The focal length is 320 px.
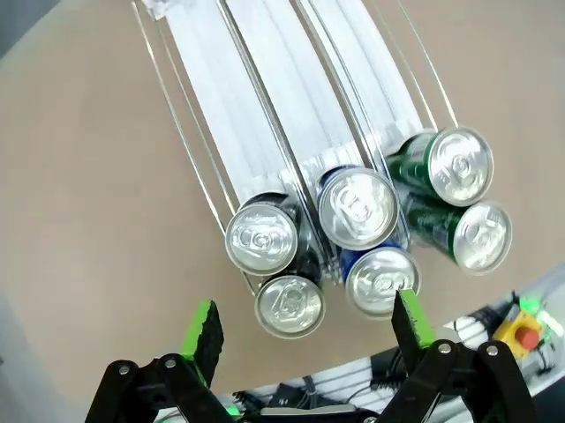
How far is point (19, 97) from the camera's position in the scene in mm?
356

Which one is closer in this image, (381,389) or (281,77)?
(281,77)

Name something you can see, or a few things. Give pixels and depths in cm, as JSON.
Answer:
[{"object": "Pepsi can", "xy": [288, 304], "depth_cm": 23.1}, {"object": "Pocari can", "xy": [382, 280], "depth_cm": 20.2}]

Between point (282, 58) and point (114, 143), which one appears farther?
point (114, 143)

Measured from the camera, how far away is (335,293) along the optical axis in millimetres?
358

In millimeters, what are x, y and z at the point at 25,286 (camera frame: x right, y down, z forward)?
(-438, 122, 410)

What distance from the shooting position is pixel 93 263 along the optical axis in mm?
383

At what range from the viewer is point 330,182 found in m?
0.201

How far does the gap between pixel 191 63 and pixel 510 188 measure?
0.405 m

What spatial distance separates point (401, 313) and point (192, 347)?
9.1cm

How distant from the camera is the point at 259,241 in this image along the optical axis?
0.225 metres

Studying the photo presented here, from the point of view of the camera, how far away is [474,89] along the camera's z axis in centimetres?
30.5

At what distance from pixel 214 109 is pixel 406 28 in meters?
0.238

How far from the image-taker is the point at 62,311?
40.6cm

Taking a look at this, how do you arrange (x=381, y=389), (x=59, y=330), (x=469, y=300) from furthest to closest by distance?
(x=381, y=389)
(x=59, y=330)
(x=469, y=300)

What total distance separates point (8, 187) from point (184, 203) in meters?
0.337

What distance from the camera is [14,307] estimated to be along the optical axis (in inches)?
16.70

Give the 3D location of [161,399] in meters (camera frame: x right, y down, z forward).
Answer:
(-0.045, 0.069, 0.100)
